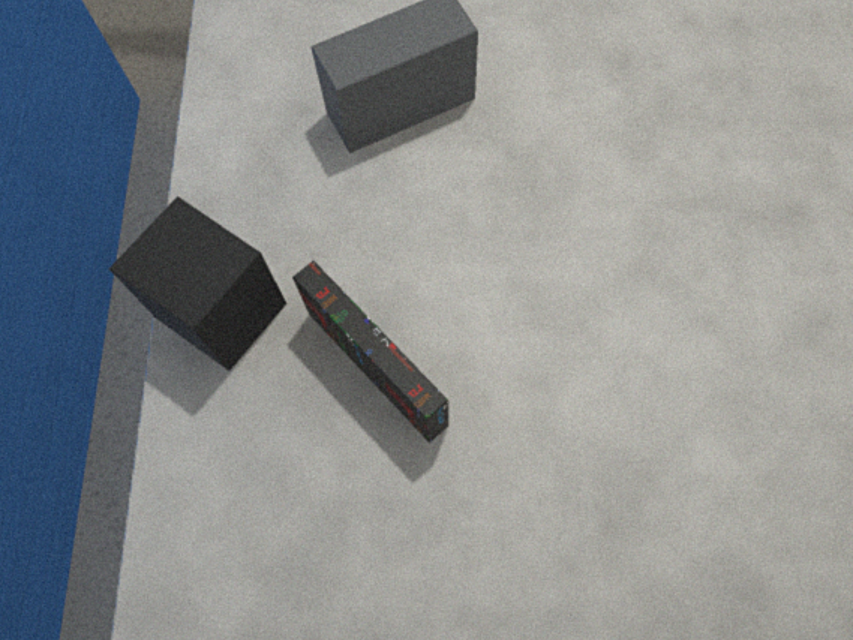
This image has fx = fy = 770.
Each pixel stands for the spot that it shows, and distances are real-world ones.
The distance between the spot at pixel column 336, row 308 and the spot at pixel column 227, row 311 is 7.5 cm.
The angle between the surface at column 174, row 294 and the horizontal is 0 degrees.
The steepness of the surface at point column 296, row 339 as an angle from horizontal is 0 degrees.
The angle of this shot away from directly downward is 22 degrees.
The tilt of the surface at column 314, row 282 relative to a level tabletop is 1 degree.
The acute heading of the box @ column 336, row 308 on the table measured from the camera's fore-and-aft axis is 38 degrees.
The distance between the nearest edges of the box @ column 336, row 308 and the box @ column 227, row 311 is 2.0 cm.
